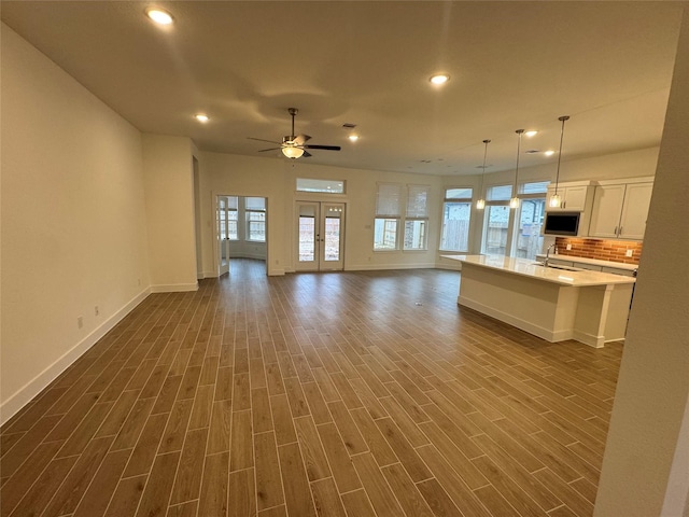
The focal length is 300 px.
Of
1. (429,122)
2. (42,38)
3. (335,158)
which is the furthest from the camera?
(335,158)

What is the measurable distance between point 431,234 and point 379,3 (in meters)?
8.38

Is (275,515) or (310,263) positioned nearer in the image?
(275,515)

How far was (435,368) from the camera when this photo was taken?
10.6 ft

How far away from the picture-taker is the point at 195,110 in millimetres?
4098

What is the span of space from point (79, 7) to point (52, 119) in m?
1.23

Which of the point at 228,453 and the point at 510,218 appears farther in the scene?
the point at 510,218

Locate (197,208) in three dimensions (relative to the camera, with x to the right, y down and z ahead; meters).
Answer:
(-3.29, -1.12, 6.76)

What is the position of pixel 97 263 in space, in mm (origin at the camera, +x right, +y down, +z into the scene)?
(-3022, 59, 3699)

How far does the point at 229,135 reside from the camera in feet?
17.6

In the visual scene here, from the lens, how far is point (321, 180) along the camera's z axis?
8.47 m

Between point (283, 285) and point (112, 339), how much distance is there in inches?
135

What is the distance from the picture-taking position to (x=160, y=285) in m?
5.80

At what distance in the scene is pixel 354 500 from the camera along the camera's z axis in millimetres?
1721

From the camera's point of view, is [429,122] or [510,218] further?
[510,218]

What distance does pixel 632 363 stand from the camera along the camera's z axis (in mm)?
926

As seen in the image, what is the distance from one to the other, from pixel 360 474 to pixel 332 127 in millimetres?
4432

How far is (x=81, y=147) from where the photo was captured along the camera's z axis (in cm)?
334

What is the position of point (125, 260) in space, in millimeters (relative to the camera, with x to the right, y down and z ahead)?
(-3325, 25, 4590)

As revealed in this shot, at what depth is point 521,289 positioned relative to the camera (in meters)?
4.43

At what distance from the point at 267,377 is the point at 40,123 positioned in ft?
10.0

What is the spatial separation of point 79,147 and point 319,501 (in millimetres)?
4093

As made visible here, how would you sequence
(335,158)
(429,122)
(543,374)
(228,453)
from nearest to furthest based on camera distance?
(228,453) → (543,374) → (429,122) → (335,158)
